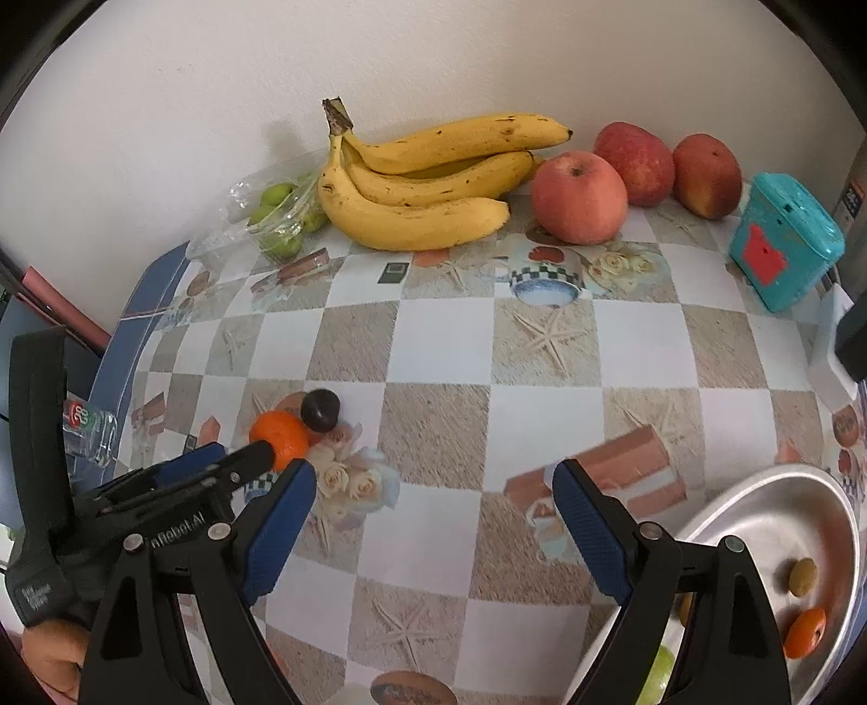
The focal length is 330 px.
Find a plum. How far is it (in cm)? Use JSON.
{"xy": [321, 410], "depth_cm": 19.6}
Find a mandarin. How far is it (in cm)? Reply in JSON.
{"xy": [279, 430], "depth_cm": 19.0}
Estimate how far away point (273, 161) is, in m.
0.323
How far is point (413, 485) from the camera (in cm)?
18.3
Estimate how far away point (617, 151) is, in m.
0.194
